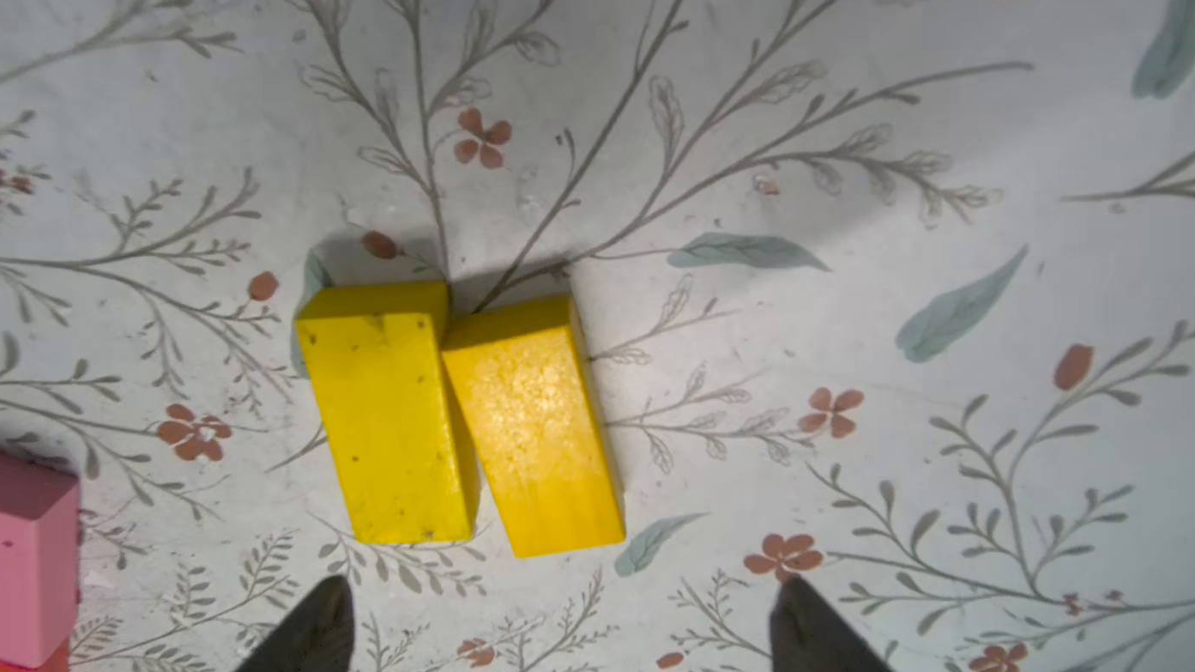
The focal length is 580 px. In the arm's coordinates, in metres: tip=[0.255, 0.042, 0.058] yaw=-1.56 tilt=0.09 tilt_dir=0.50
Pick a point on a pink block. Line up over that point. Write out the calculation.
Pink block: pixel (2, 510)
Where the gripper would land: (579, 444)
Error right in the picture ≈ -0.147 m
Error up in the picture ≈ -0.025 m
Picture right, in the arm's axes = (cos(yaw), sin(yaw)) = (cos(-1.56), sin(-1.56)) = (0.011, -1.000)
Picture up, in the arm's axes = (-sin(yaw), cos(yaw)) = (1.000, 0.011)
Move = error right · picture right + error up · picture up = -0.147 · (0.011, -1.000) + (-0.025) · (1.000, 0.011) = (-0.027, 0.147) m
Target = tip + move = (0.255, 0.042) + (-0.027, 0.147) = (0.228, 0.189) m
Length of the move = √((-0.027)² + 0.147²) = 0.149 m
Lined up to begin with (within 0.02 m)? 0.149 ≥ 0.02, so no
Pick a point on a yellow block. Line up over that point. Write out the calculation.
Yellow block: pixel (516, 360)
Where the gripper would land: (579, 444)
Error right in the picture ≈ -0.014 m
Error up in the picture ≈ 0.020 m
Picture right, in the arm's axes = (cos(yaw), sin(yaw)) = (cos(-1.56), sin(-1.56)) = (0.011, -1.000)
Picture up, in the arm's axes = (-sin(yaw), cos(yaw)) = (1.000, 0.011)
Move = error right · picture right + error up · picture up = -0.014 · (0.011, -1.000) + 0.020 · (1.000, 0.011) = (0.020, 0.014) m
Target = tip + move = (0.255, 0.042) + (0.020, 0.014) = (0.275, 0.056) m
Length of the move = √(0.020² + 0.014²) = 0.024 m
Lined up to begin with (within 0.02 m)? 0.024 ≥ 0.02, so no
